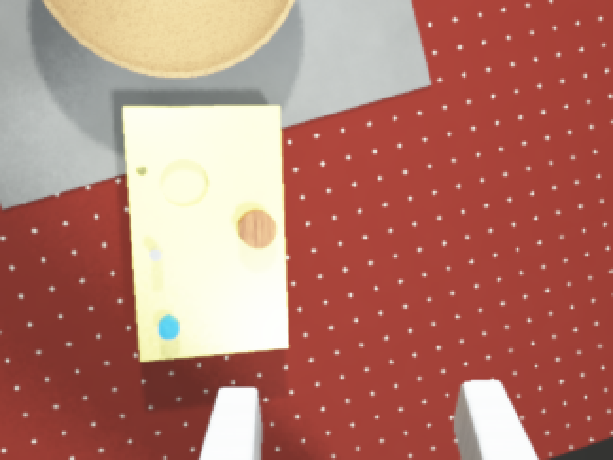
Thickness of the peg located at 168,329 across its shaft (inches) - 0.6 in
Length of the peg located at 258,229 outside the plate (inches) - 0.6 in
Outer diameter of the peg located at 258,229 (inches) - 1.0 in
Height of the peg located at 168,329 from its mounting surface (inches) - 0.5 in
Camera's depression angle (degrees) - 76°
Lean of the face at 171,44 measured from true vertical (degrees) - 49°
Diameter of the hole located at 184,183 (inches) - 1.3 in
